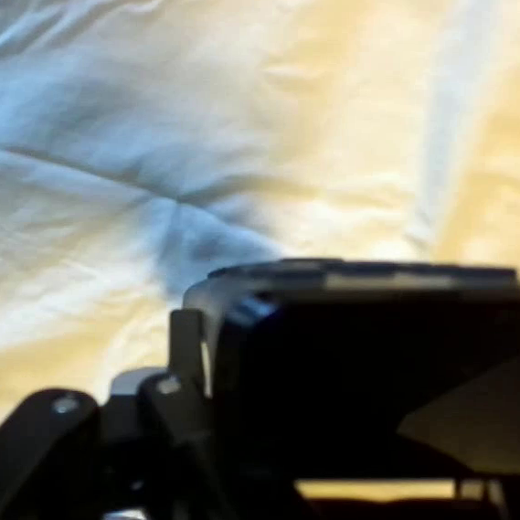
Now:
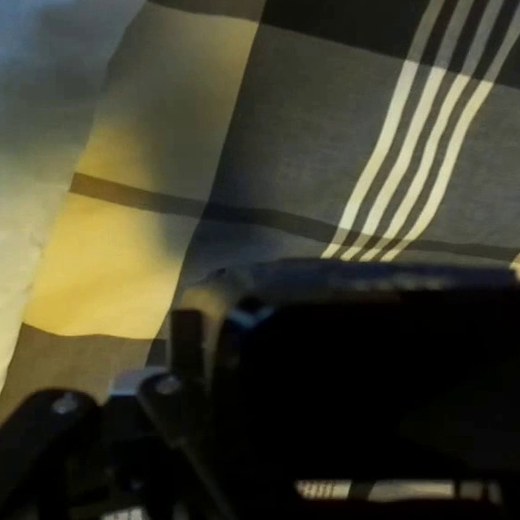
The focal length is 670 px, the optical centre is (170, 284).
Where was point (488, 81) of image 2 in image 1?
out of view
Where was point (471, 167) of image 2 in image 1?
out of view
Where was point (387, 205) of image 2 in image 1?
out of view
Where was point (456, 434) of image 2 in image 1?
on the gripper
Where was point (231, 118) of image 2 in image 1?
out of view
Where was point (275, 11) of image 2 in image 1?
out of view
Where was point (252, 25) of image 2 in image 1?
out of view
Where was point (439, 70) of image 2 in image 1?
out of view
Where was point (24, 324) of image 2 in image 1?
out of view
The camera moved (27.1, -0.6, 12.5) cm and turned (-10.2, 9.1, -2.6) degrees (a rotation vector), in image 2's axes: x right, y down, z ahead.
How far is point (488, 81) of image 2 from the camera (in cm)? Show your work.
Same point in image 1: out of view, so can't triangulate
Estimated depth: about 27.1 cm
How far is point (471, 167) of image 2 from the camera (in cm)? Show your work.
Same point in image 1: out of view, so can't triangulate
Estimated depth: about 28.9 cm
